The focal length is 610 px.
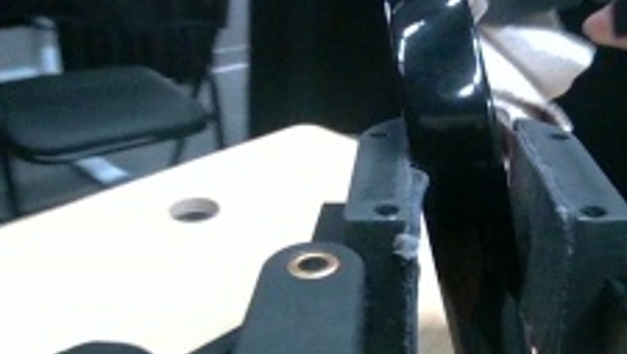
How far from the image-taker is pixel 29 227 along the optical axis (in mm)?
567

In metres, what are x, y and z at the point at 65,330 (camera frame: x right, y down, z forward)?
(-0.167, 0.105, 0.452)

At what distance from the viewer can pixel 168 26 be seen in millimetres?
1167

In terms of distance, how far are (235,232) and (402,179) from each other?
19.30 inches

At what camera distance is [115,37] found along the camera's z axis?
229.1cm

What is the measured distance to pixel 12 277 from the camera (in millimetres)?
503

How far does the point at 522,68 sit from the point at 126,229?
45.0 centimetres

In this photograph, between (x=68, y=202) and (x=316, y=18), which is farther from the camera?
(x=68, y=202)

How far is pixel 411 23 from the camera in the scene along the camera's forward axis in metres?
0.095

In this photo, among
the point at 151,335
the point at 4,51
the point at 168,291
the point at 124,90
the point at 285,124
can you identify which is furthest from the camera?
the point at 4,51

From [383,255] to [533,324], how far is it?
0.026 metres

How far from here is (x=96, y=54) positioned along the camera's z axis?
2.250 m

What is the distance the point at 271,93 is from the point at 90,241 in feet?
3.762

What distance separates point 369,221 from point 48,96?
4.404 ft

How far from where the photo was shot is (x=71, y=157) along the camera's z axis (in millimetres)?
1125

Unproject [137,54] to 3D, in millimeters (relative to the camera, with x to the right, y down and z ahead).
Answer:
(-641, -462, 2369)

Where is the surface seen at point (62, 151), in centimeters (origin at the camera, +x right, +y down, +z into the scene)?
(-42.3, -4.5, 111.5)

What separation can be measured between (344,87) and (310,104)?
0.357 ft

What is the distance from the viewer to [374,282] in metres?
0.080

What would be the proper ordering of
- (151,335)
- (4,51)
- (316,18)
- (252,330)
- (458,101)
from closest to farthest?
(252,330)
(458,101)
(151,335)
(316,18)
(4,51)

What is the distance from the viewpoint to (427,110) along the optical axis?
0.088 m

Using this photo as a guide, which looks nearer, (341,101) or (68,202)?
(341,101)
